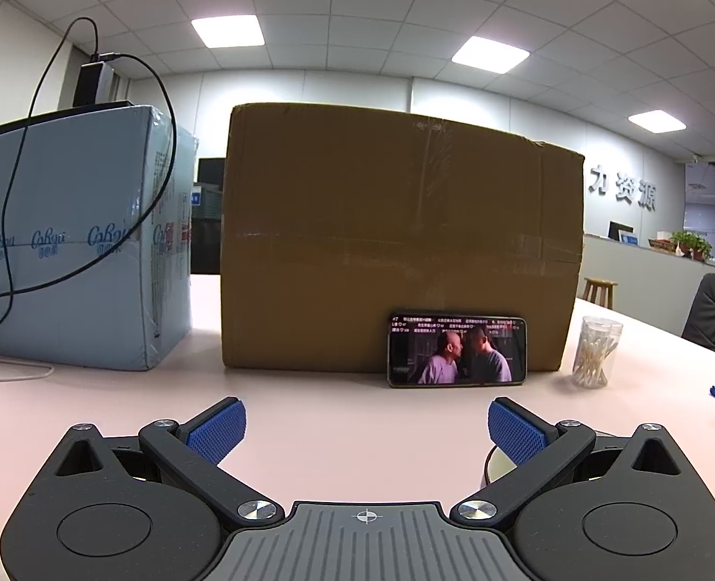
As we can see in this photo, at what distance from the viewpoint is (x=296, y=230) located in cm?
37.9

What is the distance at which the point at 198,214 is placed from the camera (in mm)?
2493

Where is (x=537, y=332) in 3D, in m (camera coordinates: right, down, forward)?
(0.224, 0.051, 0.429)

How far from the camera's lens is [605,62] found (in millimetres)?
2436

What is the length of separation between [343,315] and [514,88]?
14.618 ft

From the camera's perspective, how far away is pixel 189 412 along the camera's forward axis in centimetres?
29.6

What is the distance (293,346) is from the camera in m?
0.403

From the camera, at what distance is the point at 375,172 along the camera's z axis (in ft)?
1.240

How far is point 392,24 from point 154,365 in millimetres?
3381

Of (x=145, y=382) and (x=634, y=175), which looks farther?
(x=634, y=175)

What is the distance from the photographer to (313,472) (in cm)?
23.5

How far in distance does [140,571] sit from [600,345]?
1.590 feet

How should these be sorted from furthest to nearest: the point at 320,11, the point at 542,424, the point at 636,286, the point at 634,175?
1. the point at 634,175
2. the point at 636,286
3. the point at 320,11
4. the point at 542,424

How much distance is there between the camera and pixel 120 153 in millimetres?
314

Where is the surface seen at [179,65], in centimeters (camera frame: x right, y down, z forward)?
(-204.9, -260.5, 339.7)

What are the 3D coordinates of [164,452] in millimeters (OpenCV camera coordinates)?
(-48, 39, 77)

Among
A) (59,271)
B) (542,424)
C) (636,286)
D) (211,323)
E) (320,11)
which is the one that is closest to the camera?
(542,424)

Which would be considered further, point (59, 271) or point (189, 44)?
point (189, 44)

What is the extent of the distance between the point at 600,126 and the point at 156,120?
5.562 m

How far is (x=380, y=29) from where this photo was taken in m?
2.802

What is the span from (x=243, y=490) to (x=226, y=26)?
3741mm

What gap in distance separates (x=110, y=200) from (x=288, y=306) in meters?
0.228
